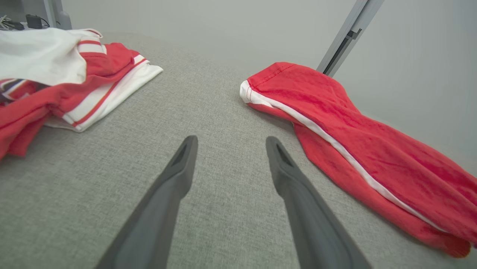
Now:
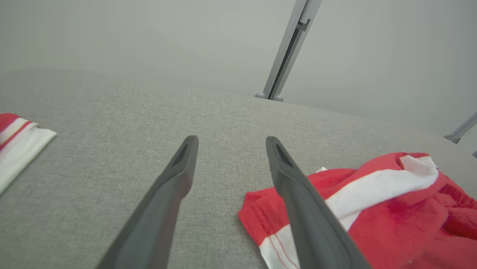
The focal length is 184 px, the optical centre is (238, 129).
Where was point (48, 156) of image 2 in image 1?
[160, 80]
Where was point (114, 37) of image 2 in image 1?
[187, 21]
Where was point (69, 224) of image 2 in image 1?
[178, 116]
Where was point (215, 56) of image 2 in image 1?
[266, 51]
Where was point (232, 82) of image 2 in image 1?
hidden
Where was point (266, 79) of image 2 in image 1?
hidden
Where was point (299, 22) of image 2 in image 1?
[350, 30]
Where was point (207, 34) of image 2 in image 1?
[264, 29]
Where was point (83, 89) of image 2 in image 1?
[174, 50]
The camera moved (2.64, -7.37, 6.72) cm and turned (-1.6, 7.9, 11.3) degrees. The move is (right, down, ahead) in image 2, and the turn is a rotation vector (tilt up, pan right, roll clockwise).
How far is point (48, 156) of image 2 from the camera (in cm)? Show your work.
In image 1: (160, 80)
Lens distortion: too large to triangulate
Depth by eye ≈ 16.5 cm
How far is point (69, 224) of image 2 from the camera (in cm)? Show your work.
In image 1: (178, 116)
Lens distortion: too large to triangulate
Depth by eye ≈ 12.9 cm
